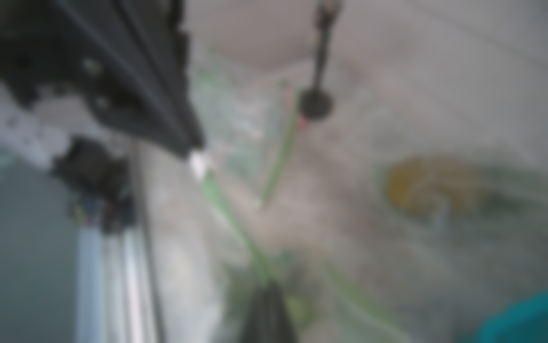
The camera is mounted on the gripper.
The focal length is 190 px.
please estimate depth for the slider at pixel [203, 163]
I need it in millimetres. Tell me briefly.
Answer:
107 millimeters.
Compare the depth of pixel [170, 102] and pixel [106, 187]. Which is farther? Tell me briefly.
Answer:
pixel [106, 187]
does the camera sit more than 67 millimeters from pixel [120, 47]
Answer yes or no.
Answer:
Yes.
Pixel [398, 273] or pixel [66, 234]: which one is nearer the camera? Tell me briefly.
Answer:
Pixel [398, 273], I think.
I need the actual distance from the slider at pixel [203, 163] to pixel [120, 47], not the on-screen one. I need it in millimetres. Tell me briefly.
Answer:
Looks like 64 millimeters.
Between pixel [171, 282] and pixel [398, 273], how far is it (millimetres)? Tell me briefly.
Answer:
Best guess: 435 millimeters.
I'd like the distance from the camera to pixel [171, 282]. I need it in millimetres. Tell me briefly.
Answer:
Depth: 378 millimeters.
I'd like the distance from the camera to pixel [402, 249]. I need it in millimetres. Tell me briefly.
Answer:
Roughly 381 millimeters from the viewpoint.
